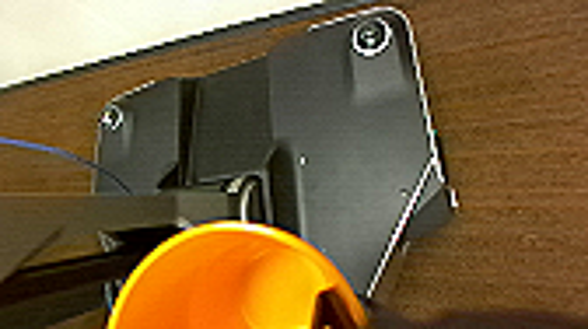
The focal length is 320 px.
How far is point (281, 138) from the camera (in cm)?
48.8
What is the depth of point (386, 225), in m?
0.402
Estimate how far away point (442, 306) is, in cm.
51.1
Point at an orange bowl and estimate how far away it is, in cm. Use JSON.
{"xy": [236, 281], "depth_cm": 17.0}
